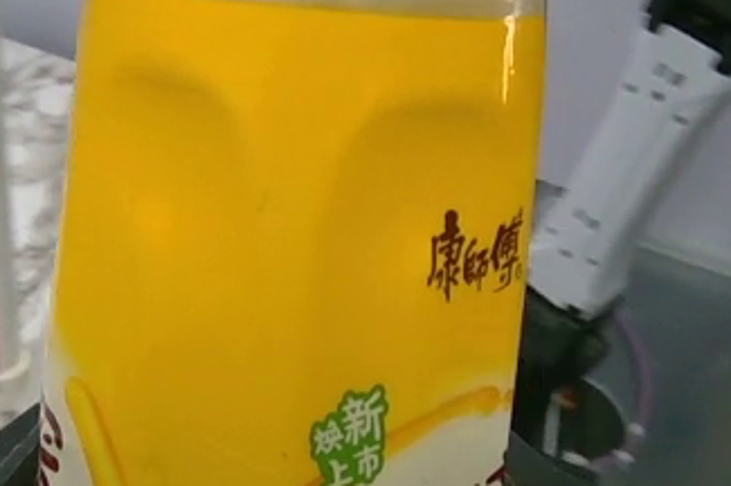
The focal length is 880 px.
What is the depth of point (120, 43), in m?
0.08
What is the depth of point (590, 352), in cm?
61.6
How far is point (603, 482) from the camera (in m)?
0.68
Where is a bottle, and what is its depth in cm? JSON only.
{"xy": [280, 374], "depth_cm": 8.1}
